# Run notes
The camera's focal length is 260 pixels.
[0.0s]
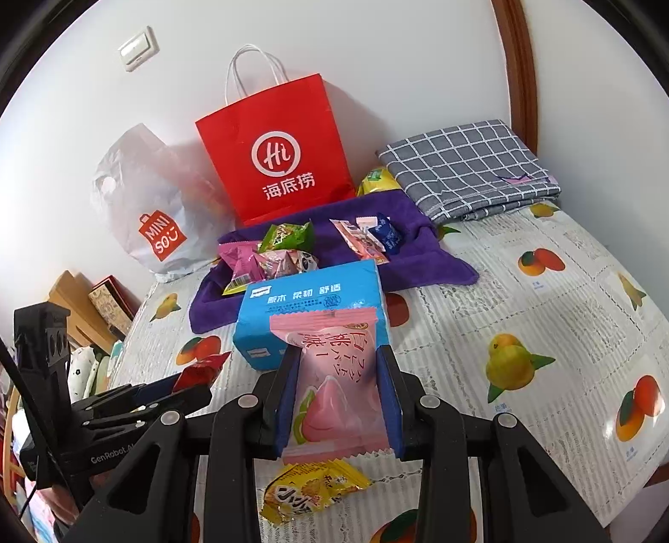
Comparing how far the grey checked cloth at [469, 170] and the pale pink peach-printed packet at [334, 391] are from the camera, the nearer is the pale pink peach-printed packet.
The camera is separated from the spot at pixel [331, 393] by 99 millimetres.
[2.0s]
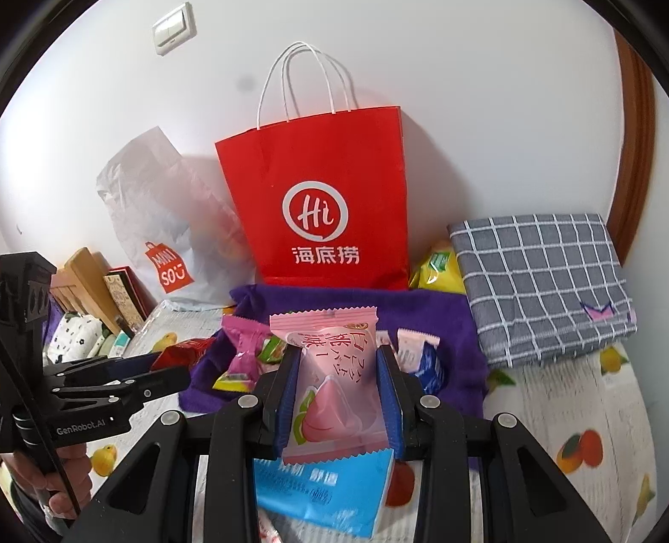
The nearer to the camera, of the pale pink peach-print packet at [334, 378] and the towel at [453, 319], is the pale pink peach-print packet.
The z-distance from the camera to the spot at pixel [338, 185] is 293 millimetres.
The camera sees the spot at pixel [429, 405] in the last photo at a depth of 73 millimetres.
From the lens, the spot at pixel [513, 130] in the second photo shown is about 289 millimetres away.
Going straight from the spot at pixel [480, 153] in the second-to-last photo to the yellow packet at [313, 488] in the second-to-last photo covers 607 millimetres.
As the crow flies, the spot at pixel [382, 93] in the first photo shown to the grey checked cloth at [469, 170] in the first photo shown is 239 millimetres.
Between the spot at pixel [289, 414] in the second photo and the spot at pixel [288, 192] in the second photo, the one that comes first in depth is the spot at pixel [289, 414] in the second photo.
